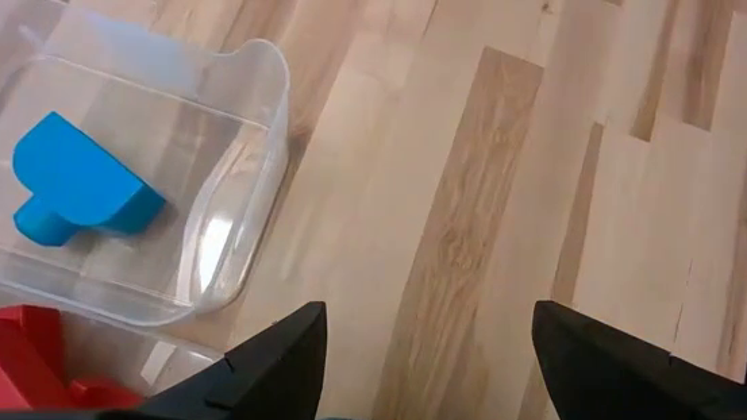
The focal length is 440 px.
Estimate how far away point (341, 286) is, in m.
0.264
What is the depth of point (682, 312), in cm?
28.8
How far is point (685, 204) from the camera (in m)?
0.303
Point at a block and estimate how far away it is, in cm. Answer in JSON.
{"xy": [89, 193], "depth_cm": 22.0}
